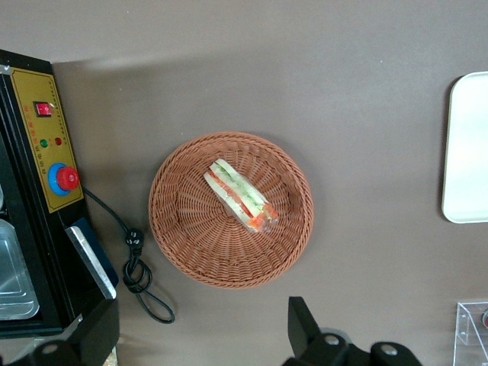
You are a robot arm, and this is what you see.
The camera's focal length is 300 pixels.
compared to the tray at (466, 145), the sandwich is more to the left in this shot.
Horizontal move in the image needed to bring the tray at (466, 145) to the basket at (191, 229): left.
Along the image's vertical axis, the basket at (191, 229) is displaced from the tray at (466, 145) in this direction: down.
